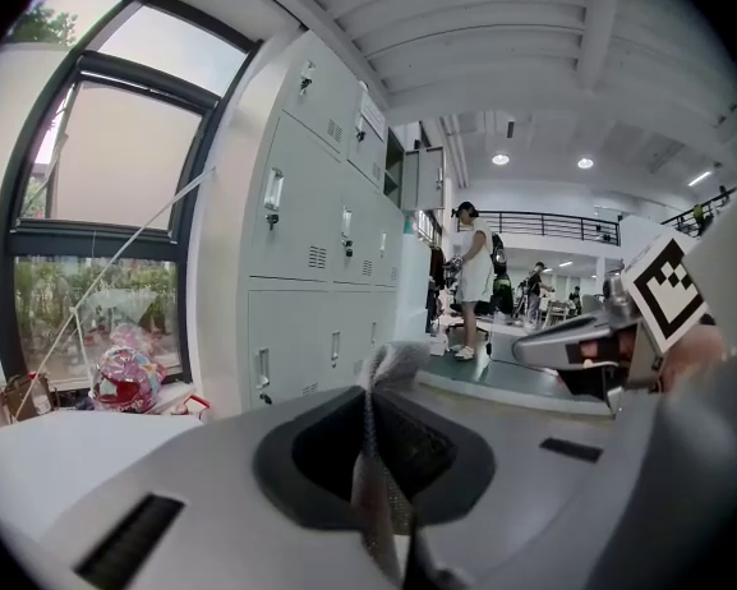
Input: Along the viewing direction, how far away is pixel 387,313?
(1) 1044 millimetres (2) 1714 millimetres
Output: (1)
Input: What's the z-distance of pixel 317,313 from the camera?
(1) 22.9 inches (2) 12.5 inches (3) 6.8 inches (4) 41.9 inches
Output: (1)
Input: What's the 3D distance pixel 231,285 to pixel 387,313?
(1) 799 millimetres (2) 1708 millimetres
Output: (1)
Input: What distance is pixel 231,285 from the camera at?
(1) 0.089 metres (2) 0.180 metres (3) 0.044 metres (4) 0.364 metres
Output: (4)
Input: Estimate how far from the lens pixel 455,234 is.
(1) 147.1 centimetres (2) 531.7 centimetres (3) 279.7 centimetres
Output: (2)
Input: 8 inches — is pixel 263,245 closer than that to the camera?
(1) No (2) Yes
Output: (1)
